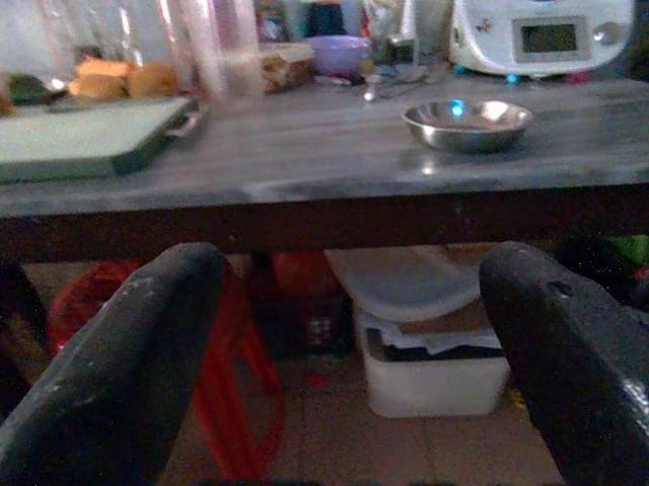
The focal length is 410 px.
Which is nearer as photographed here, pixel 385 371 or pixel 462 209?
pixel 462 209

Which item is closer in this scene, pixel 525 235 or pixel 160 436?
pixel 160 436

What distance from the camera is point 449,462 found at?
0.802 m

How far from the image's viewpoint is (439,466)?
0.799m

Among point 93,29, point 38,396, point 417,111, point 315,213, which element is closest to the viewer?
point 38,396

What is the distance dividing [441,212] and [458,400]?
0.626 m

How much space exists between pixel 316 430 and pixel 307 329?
231 mm

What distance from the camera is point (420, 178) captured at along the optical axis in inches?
13.68

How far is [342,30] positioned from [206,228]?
626 millimetres

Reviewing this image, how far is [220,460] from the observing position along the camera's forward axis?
25.92 inches

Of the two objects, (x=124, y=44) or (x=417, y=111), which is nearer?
(x=417, y=111)

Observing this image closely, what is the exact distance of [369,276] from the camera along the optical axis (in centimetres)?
85.8

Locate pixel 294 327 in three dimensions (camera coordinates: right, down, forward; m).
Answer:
(-0.075, 0.210, 1.000)

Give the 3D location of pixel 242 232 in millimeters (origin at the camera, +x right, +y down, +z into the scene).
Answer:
(-73, -8, 363)

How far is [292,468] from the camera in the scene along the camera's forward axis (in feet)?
2.673

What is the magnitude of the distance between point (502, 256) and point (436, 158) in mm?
306

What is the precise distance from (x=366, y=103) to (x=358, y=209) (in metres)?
0.283

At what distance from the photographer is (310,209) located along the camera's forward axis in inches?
13.66

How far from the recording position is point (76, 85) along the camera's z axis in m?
0.643

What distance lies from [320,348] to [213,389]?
47.1 cm

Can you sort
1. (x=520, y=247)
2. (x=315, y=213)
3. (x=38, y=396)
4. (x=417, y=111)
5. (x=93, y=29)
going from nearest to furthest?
(x=38, y=396)
(x=520, y=247)
(x=315, y=213)
(x=417, y=111)
(x=93, y=29)

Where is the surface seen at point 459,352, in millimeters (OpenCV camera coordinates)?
(250, 208, 764)

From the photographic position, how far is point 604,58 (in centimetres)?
61.6
